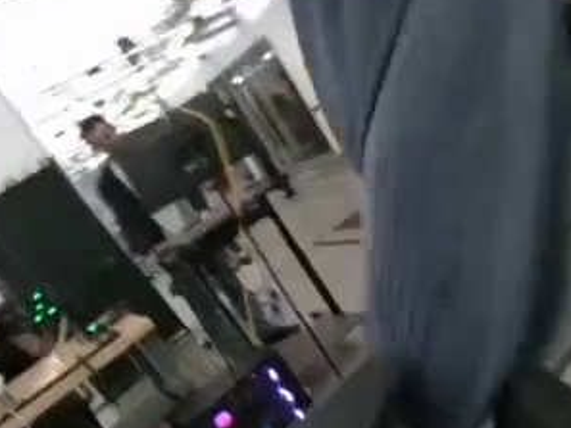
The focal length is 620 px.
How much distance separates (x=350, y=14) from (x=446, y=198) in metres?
0.036

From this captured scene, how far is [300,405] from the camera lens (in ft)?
8.220

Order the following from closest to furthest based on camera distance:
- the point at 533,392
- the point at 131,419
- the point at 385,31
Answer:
the point at 533,392
the point at 385,31
the point at 131,419

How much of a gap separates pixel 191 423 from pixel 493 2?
244.2 centimetres

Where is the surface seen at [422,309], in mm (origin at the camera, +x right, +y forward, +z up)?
(22, 97, -15)

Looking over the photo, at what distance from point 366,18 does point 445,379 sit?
60 millimetres

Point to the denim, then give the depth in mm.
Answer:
[431, 363], 96 mm

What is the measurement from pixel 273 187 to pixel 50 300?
1108mm

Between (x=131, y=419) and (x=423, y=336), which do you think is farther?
(x=131, y=419)

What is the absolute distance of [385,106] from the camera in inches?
3.97

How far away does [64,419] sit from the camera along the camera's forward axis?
2671mm

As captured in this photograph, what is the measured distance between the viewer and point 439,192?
0.315ft

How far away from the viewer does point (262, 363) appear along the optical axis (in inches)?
97.63

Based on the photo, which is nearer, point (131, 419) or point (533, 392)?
point (533, 392)

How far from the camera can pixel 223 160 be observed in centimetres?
287.9

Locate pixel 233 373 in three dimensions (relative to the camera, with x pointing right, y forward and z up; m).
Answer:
(-0.202, 2.517, -0.642)

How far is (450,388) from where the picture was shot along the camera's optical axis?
95 millimetres

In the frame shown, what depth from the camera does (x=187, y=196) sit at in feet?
9.748
